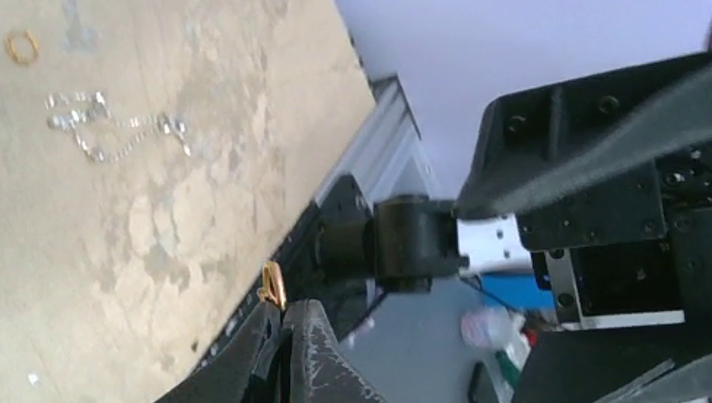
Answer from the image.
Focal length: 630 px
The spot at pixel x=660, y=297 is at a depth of 239 millimetres.
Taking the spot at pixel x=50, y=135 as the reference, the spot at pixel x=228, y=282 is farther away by 128 millimetres.
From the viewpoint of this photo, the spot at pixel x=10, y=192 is 372 millimetres away.
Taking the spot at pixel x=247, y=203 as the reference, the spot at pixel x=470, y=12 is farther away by 179 millimetres.
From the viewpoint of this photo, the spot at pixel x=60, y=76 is 411 millimetres away.
